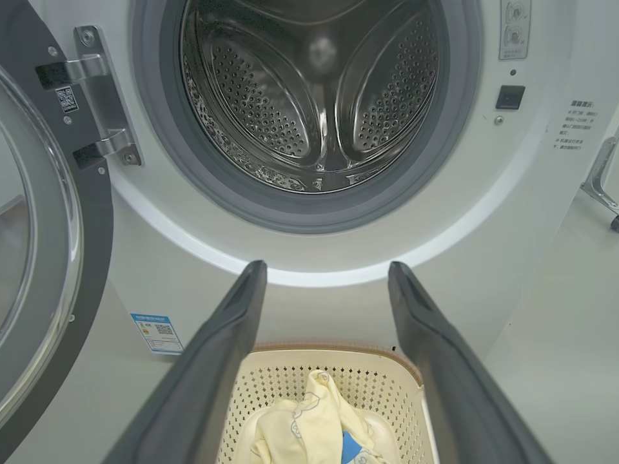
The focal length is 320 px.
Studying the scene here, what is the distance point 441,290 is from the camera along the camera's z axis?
405mm

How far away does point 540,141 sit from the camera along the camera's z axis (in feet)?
0.918

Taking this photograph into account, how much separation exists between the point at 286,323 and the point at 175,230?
0.671 ft

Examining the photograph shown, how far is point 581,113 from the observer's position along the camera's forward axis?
261mm

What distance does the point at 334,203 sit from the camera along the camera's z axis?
0.381m

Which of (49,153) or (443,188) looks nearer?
(49,153)

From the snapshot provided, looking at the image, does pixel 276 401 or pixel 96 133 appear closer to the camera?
pixel 96 133

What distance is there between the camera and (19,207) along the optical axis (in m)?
0.243

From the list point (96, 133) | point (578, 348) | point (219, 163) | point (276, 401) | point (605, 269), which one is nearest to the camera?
point (96, 133)

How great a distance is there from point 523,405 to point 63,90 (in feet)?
2.359

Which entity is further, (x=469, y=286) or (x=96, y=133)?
(x=469, y=286)

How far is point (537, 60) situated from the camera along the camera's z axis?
0.828 feet

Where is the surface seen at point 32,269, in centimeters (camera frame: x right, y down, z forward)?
(-21.6, 2.9, 25.2)

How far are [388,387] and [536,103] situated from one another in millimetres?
389

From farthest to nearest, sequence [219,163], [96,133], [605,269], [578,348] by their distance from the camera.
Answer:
[605,269]
[578,348]
[219,163]
[96,133]

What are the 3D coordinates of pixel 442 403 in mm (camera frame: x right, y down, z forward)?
(28, 36, 65)

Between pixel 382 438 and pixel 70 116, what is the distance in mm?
520

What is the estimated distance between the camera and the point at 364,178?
0.369 m

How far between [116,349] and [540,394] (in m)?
0.760

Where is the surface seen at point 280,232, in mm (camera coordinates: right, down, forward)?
(-37, 1, 405)

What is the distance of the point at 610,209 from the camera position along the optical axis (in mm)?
955

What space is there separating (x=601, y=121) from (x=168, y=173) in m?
0.436

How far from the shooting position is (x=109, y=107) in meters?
0.310
